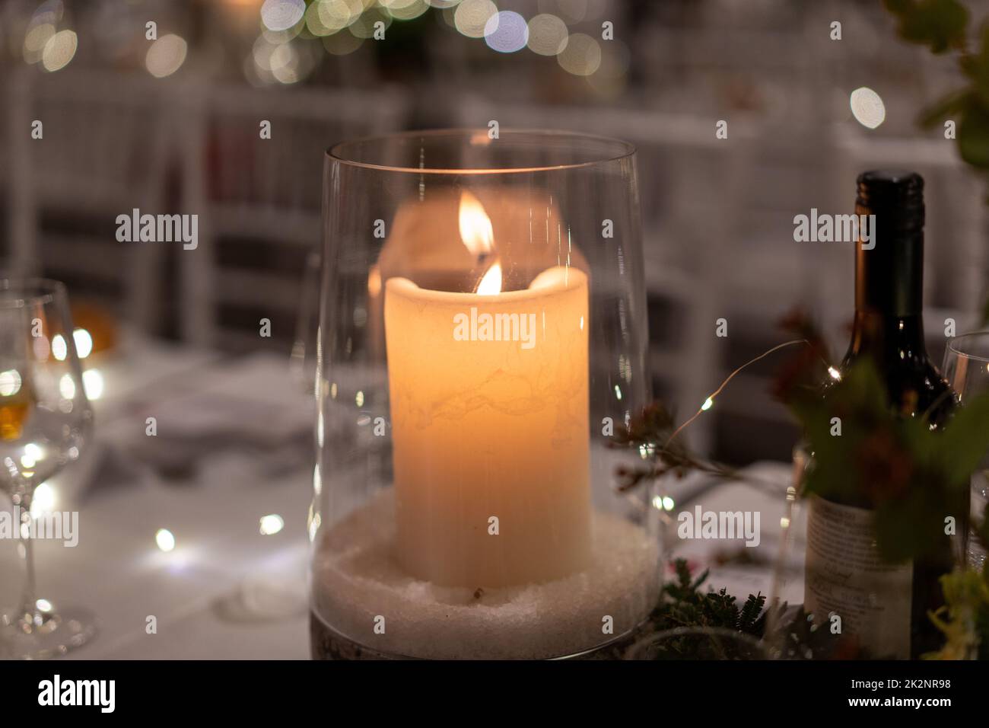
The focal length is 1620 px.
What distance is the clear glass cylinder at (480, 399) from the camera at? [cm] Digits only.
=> 80.6
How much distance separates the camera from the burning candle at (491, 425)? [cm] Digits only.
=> 80.8
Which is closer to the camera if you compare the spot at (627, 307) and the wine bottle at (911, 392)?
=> wine bottle at (911, 392)
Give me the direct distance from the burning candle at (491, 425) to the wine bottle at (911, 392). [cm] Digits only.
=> 20.5
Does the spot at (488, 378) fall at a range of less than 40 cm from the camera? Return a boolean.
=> False
